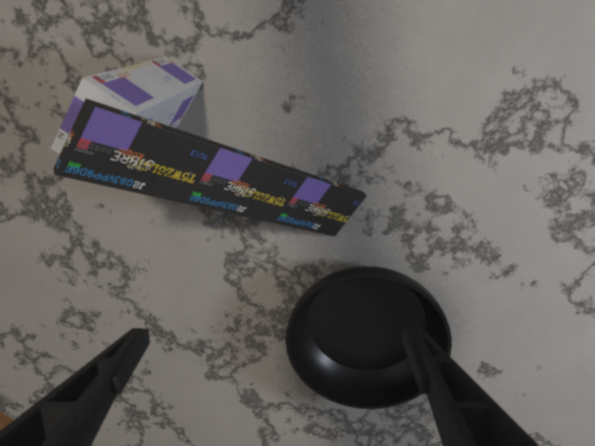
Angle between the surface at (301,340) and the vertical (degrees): 34
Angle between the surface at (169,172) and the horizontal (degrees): 40
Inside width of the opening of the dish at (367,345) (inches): 4.9
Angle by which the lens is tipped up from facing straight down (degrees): 24
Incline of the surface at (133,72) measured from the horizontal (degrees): 90
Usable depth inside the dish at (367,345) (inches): 1.2
